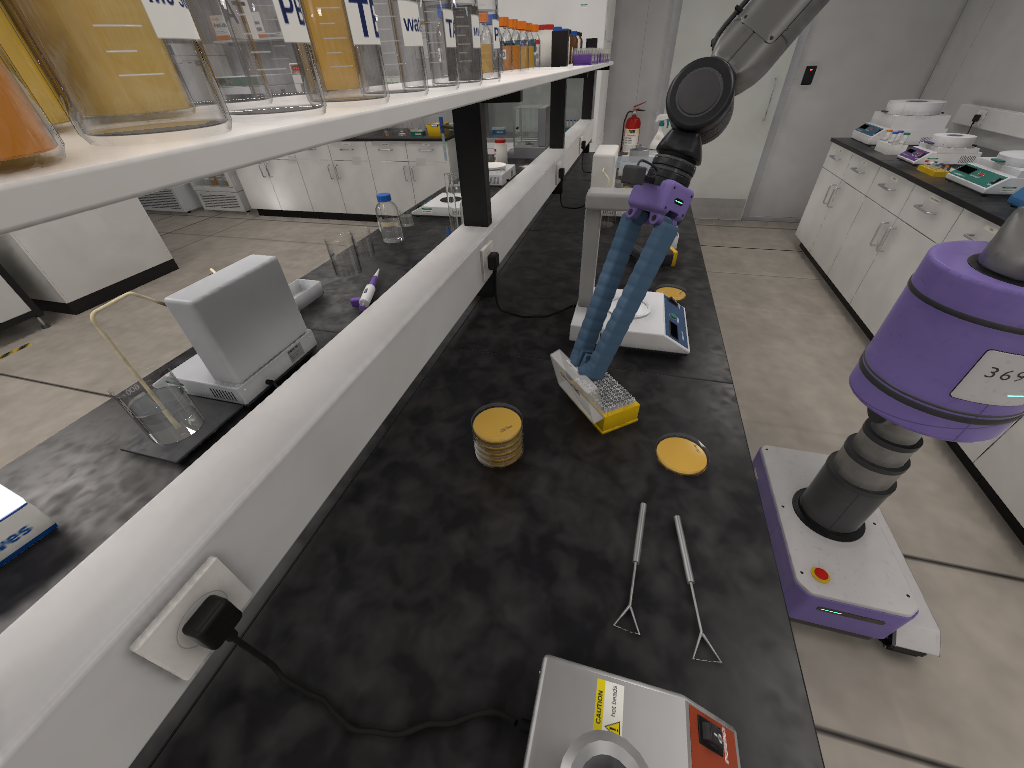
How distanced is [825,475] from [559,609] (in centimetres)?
109.5

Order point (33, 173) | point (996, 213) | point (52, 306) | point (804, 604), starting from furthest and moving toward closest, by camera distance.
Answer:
point (52, 306)
point (996, 213)
point (804, 604)
point (33, 173)

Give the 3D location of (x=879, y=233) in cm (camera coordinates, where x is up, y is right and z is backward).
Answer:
(89.9, 219.5, -238.2)

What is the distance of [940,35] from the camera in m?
3.111

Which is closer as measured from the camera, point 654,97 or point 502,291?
point 502,291

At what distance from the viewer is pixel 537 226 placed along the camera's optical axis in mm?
1716

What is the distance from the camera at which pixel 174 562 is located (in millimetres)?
370

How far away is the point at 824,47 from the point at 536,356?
173.33 inches

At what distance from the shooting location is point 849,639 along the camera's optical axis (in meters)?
1.219

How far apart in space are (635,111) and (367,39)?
14.134 feet

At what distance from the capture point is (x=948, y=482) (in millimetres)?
1639

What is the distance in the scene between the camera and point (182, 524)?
15.77 inches

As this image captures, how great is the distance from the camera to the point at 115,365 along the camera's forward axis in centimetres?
252.1

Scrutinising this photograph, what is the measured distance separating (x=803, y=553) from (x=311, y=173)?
17.334ft

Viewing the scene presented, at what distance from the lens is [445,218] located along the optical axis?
185.0 centimetres

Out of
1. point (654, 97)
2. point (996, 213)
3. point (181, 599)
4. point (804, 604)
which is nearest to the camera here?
point (181, 599)

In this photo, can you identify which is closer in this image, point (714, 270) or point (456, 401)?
point (456, 401)

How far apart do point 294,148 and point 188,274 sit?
440.5 cm

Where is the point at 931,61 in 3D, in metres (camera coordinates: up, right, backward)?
(2.591, 3.371, -3.206)

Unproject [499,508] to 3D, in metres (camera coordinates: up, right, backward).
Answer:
(-0.201, -0.020, -0.643)

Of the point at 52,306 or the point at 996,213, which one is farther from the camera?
the point at 52,306

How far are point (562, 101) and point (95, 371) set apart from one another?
3142 mm

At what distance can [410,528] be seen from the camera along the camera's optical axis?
0.621m
